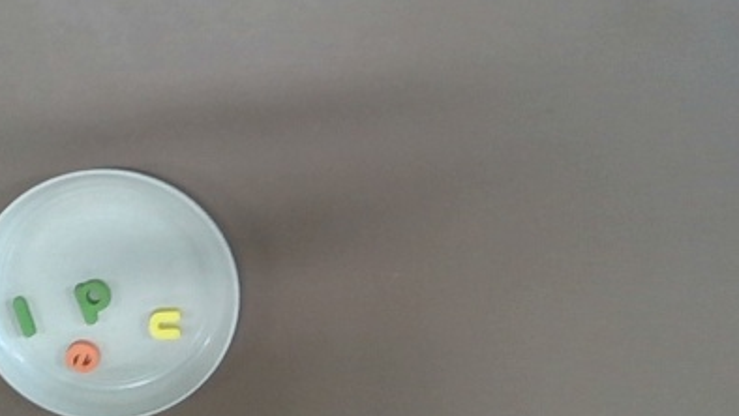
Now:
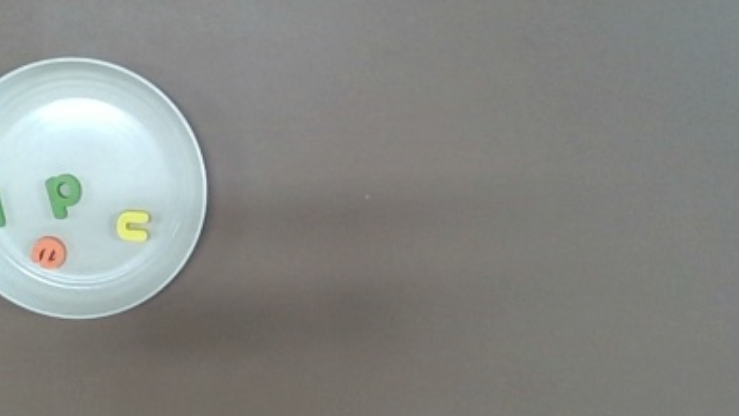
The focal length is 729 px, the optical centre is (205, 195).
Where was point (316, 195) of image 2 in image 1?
[346, 279]
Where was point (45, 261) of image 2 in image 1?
[80, 366]
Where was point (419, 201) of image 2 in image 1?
[449, 276]
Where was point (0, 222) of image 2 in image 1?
[31, 331]
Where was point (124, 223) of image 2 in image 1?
[156, 323]
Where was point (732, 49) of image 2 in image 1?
out of view
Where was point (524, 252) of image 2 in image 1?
[554, 316]
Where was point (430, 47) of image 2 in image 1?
[453, 126]
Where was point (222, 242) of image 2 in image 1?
[255, 331]
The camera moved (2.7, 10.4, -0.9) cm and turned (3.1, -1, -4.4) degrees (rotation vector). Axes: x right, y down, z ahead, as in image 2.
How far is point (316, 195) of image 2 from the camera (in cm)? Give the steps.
In image 1: (346, 279)
Lens distortion: small
Without the rotation = (346, 279) rotated by (-3.1, 1, 4.4) degrees = (352, 331)
Shift in y = 331 - 195 = 136 px
Pixels from centre = 331 - 195 = 136 px
Depth = (focal length * move down - pixels from centre * move ahead) / shift = (729 * 10.4 - 136 * (-0.9)) / 136 = (7581.6 - (-122.4)) / 136 = 7704 / 136 = 56.6 cm
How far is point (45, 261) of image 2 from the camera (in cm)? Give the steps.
In image 1: (80, 366)
Lens distortion: small
Without the rotation = (80, 366) rotated by (-3.1, 1, 4.4) degrees = (77, 398)
Shift in y = 398 - 261 = 137 px
Pixels from centre = 398 - 195 = 203 px
Depth = (focal length * move down - pixels from centre * move ahead) / shift = (729 * 10.4 - 203 * (-0.9)) / 137 = (7581.6 - (-182.7)) / 137 = 7764.3 / 137 = 56.7 cm
